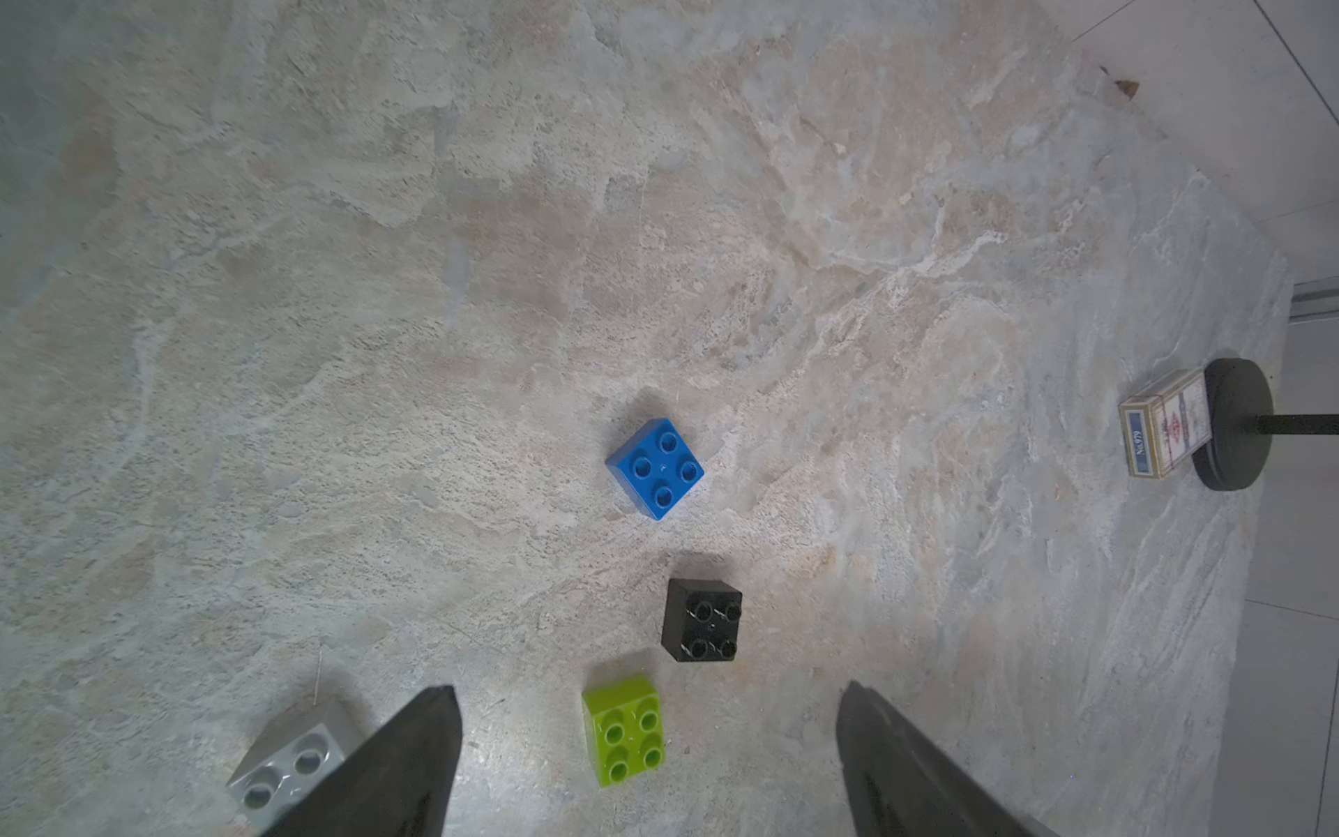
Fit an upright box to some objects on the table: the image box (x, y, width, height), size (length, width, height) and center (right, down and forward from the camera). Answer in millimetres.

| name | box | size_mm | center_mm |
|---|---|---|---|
| green toy brick | [582, 674, 83, 113] | [32, 31, 21] | [-21, 130, 203] |
| black toy brick | [662, 579, 80, 83] | [32, 31, 21] | [15, 88, 219] |

